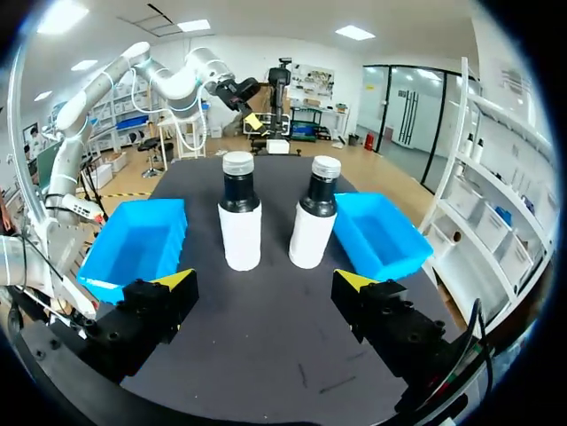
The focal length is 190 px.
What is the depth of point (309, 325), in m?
0.239
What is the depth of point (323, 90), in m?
3.856
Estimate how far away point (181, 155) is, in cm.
265.7
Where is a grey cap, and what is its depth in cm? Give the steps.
Pixel: (236, 161)
Edges: (222, 163), (253, 163)
Size in the image = 253 - 222 = 31 px
Physical size ≈ 3.8 cm
Depth = focal length * physical size / size in the image = 190 * 3.8 / 31 = 23.3 cm
